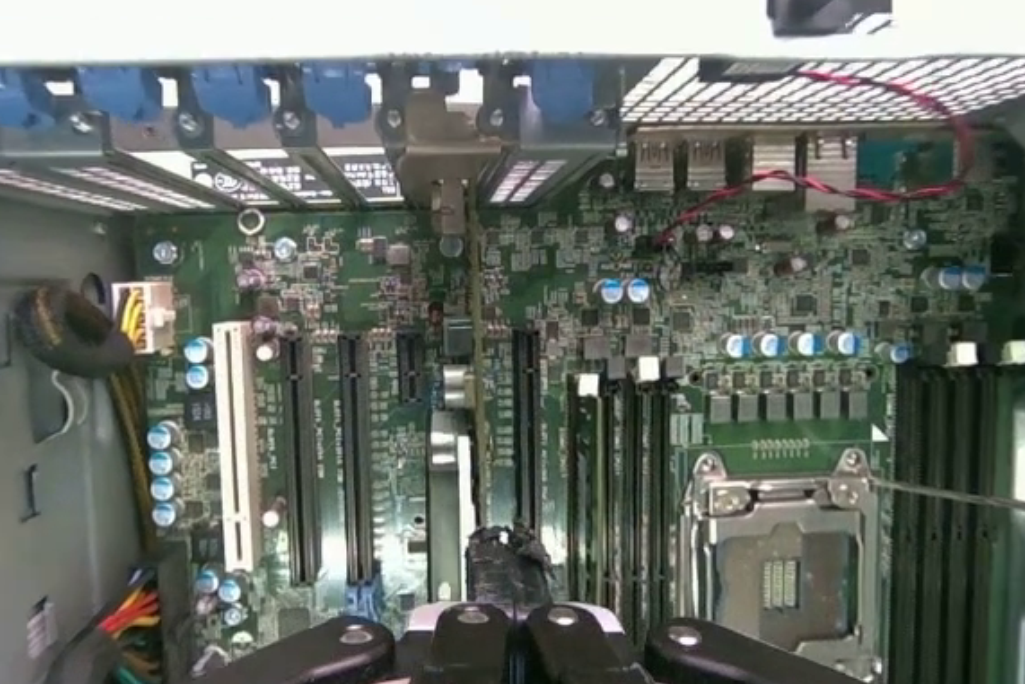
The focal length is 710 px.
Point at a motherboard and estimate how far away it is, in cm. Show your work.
Position in the image: (602, 376)
Edge pixels: (148, 390), (896, 414)
Apparent size = sqrt((896 - 148)**2 + (414 - 390)**2) = 748 px
True size ~ 27.5 cm
Depth = focal length * true size / apparent size = 710 * 27.5 / 748 = 26.1 cm
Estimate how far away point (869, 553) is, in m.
0.266
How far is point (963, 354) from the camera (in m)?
0.243
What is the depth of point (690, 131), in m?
0.219
